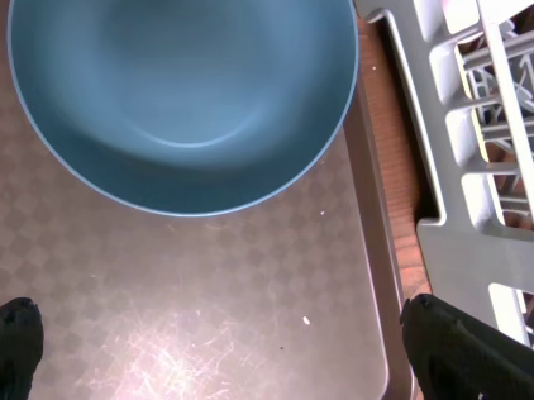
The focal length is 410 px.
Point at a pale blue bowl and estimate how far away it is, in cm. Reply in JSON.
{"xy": [184, 53], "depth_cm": 28.3}
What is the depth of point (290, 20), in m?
0.28
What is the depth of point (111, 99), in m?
0.27
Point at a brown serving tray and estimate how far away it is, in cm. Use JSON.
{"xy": [234, 305], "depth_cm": 28.8}
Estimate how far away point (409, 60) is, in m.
0.26
